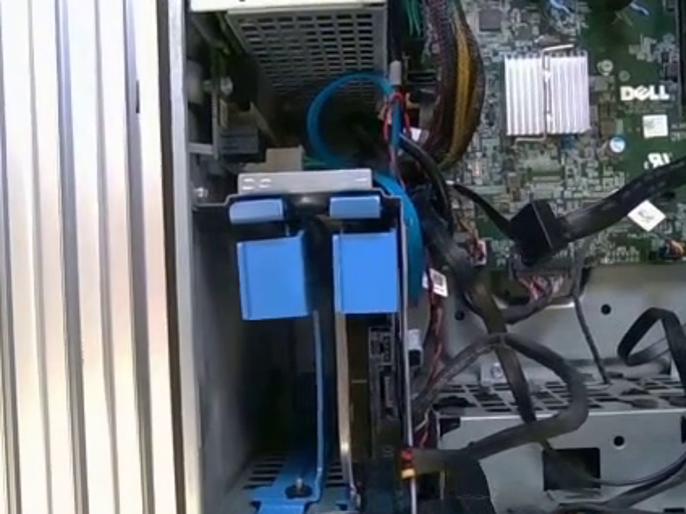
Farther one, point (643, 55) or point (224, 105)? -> Point (643, 55).
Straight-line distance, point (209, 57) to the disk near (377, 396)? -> About 0.133 metres.
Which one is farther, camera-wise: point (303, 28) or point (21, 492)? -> Point (21, 492).
